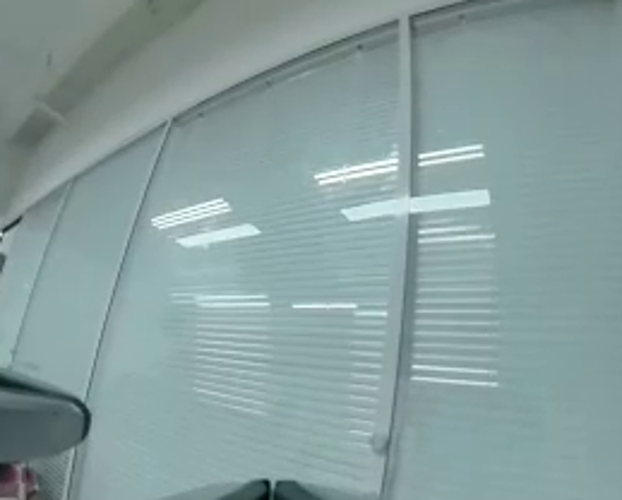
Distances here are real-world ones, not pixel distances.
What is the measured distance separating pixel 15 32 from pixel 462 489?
3500mm

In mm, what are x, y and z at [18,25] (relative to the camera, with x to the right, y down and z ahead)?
(-2049, -1713, 1964)

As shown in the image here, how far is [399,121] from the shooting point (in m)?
0.913

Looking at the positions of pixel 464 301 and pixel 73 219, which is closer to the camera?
pixel 464 301

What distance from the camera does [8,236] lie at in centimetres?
256.7

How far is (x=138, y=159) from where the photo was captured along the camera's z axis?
159.5cm

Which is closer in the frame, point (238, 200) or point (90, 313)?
point (238, 200)

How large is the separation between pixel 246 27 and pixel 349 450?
173.5 centimetres

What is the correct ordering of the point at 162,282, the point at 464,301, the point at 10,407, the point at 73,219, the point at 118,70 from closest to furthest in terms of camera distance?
1. the point at 10,407
2. the point at 464,301
3. the point at 162,282
4. the point at 73,219
5. the point at 118,70

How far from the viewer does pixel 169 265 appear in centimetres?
113.2

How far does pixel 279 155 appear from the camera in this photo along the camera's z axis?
42.97 inches

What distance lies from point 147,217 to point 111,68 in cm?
198.0

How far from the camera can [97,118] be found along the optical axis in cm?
220.0

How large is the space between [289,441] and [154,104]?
171.0 cm

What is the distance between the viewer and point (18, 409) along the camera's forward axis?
121 millimetres

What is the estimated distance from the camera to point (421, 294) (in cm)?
71.0

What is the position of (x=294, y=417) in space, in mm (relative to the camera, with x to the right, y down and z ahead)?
(-32, 351, 712)

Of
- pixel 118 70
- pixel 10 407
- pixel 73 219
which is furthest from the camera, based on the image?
pixel 118 70

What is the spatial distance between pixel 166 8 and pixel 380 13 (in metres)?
1.699

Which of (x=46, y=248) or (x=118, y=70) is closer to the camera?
(x=46, y=248)

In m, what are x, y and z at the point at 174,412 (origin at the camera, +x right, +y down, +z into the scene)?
(-0.365, 0.433, 0.866)

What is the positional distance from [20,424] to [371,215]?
782 millimetres

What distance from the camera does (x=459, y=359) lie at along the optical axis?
0.620 metres
